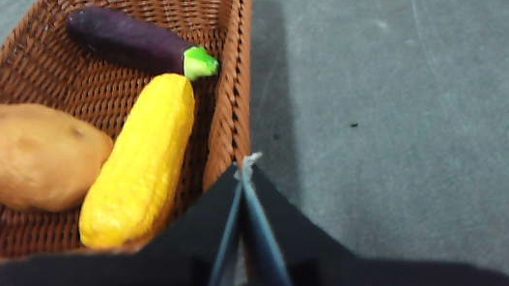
> If a spotlight sweeping sideways lit the dark purple eggplant first and then the tan potato, which way was it moving, right or left?
left
> If the tan potato were shoved sideways into the dark purple eggplant, which side of the tan potato would take the hit, right or left, as the camera sees it?
right
